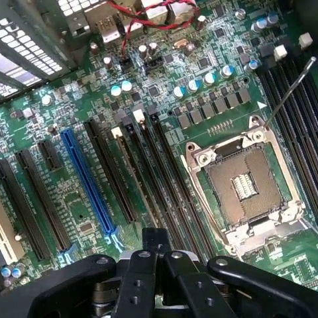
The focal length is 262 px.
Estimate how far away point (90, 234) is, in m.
0.222
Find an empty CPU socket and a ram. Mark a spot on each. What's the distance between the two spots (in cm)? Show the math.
Empty CPU socket: pixel (244, 182), depth ~ 21.5 cm
Ram: pixel (137, 181), depth ~ 21.5 cm
Gap across the image ~ 8.9 cm
Depth gap = 21.5 - 21.5 = 0.0 cm
Total distance = sqrt(gap across the image**2 + depth gap**2) = sqrt(8.9**2 + 0.0**2) = 8.9 cm
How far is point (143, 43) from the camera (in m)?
0.210
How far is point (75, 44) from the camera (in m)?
0.208
